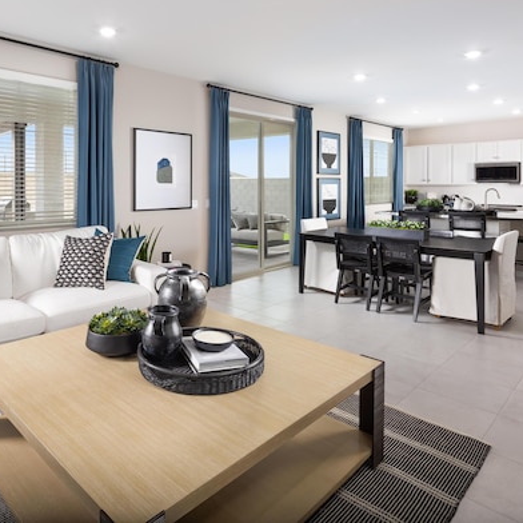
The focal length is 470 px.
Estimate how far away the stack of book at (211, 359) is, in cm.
192.8
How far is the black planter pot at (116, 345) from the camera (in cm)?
216.0
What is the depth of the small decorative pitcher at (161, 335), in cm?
196.6
